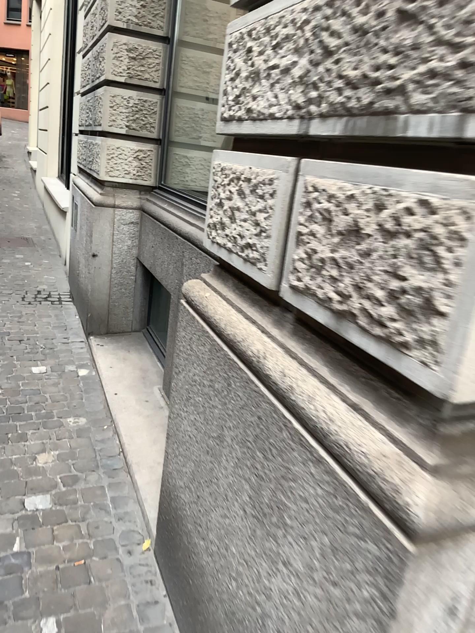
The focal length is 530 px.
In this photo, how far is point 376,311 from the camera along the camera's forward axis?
0.79 meters

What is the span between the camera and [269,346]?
3.60ft

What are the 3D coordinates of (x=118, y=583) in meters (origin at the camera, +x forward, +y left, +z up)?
(1.72, 0.39, -0.90)

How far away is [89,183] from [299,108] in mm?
3082

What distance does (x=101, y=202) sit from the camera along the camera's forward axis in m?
3.60

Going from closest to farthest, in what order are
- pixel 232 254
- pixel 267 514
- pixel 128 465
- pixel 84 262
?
pixel 267 514, pixel 232 254, pixel 128 465, pixel 84 262

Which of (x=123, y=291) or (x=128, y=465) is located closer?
(x=128, y=465)

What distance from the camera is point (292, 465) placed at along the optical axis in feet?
3.09

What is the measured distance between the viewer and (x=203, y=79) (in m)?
3.64

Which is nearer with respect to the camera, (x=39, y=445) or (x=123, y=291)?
(x=39, y=445)

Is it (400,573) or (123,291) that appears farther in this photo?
(123,291)

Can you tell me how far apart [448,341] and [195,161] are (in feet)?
10.9

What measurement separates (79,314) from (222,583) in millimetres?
2947

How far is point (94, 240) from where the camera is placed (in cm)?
363

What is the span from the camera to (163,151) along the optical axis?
143 inches

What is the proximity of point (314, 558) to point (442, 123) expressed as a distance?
69cm

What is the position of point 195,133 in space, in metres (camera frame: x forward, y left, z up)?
(3.70, 0.29, 1.24)

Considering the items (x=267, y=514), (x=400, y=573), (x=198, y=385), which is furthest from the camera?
(x=198, y=385)

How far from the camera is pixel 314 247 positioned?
0.96m

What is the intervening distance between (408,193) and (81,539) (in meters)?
1.72

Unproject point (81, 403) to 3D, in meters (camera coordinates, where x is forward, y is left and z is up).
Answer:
(2.90, 0.85, -0.51)

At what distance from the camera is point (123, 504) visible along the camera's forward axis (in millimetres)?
2119

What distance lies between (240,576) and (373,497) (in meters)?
0.55
